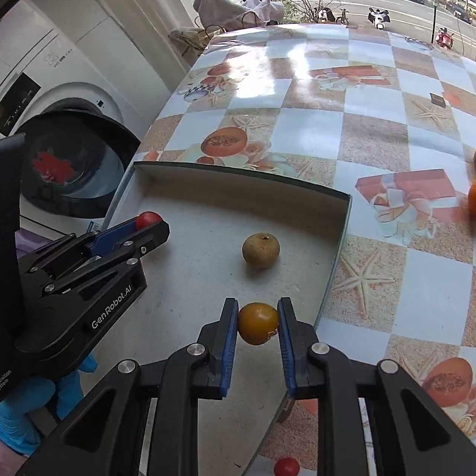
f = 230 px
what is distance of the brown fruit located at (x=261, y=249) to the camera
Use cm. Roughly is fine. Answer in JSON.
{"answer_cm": 15}
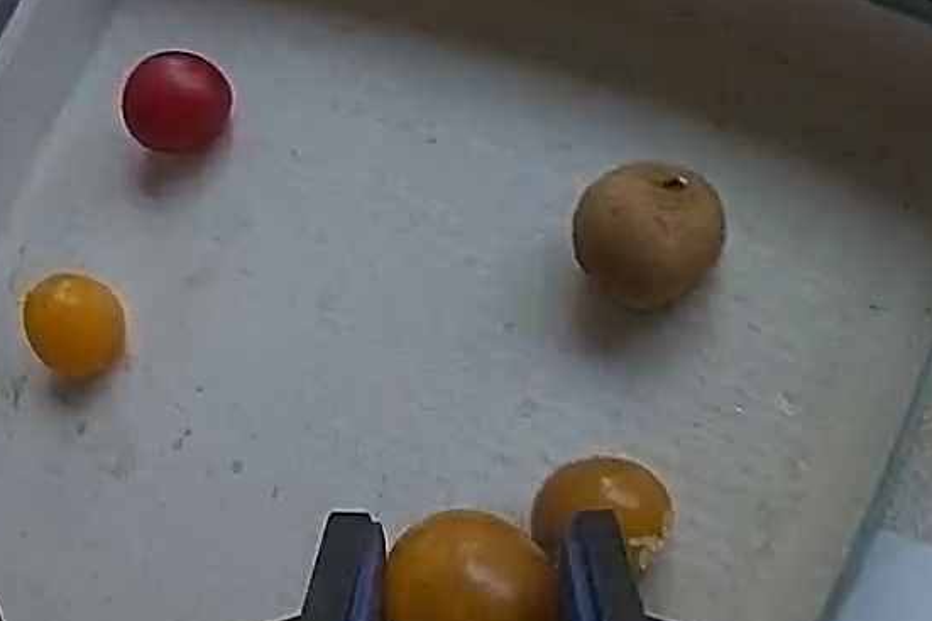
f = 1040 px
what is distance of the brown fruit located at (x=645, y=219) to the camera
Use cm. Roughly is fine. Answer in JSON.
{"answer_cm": 16}
